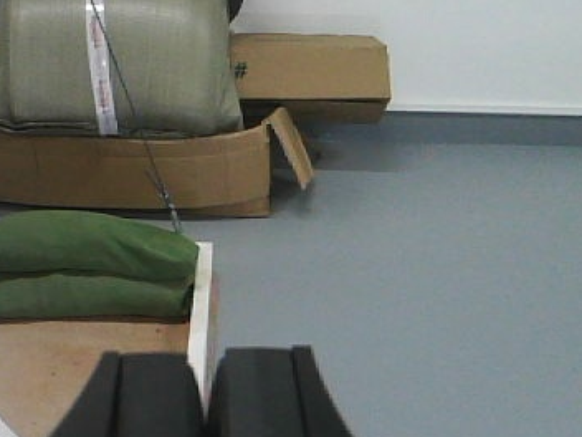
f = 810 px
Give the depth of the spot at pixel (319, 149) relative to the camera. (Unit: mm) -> ~2601 mm
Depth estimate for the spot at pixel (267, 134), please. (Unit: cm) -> ~208.9 cm
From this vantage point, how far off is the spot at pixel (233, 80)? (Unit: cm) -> ~209.9 cm
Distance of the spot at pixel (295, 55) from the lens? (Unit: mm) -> ~2289 mm
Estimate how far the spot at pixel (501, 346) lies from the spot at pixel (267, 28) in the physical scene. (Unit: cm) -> ~125.6 cm
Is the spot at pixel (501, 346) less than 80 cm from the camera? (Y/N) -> N
